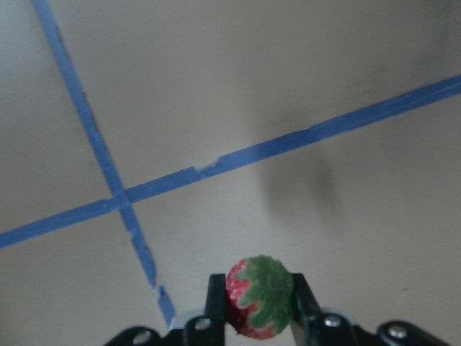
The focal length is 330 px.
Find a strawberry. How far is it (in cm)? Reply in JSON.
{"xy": [258, 281], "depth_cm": 13.0}
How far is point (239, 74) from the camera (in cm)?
19.4
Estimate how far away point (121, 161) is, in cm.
21.3
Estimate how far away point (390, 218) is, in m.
0.197
